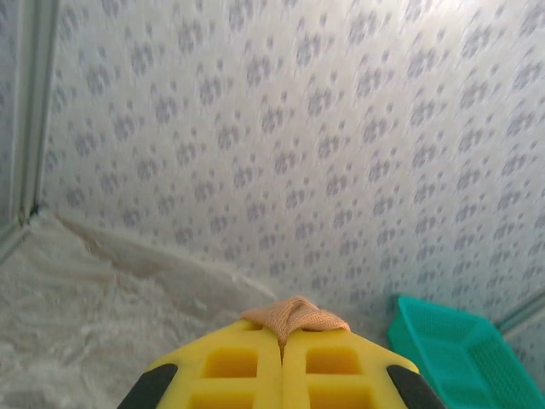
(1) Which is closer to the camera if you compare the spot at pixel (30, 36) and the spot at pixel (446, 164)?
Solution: the spot at pixel (30, 36)
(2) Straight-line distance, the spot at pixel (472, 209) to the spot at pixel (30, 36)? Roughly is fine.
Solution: 33 in
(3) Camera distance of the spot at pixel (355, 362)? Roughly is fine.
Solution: 3 in
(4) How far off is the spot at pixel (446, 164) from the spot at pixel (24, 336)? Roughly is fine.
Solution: 30 in
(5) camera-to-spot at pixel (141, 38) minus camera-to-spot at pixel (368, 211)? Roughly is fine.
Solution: -8 in
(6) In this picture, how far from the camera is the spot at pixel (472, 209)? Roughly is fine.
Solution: 28 in
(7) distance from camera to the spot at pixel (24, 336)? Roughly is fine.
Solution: 19 in
